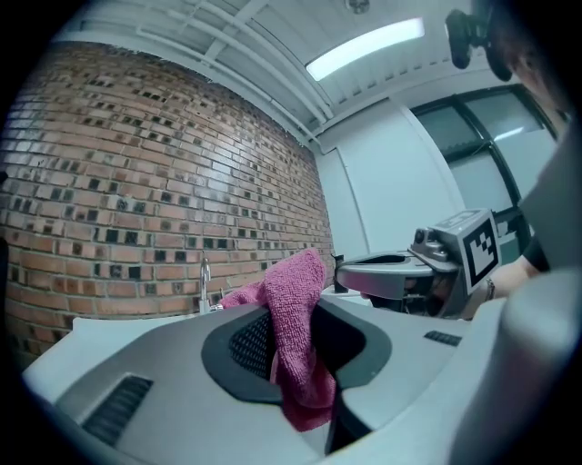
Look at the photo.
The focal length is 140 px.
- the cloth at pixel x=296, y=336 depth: 80 millimeters.
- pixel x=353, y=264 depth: 142 millimeters.
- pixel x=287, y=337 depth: 80 millimeters.
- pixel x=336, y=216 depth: 1645 millimeters.
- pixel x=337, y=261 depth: 1017 millimeters.
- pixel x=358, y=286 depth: 123 millimeters.
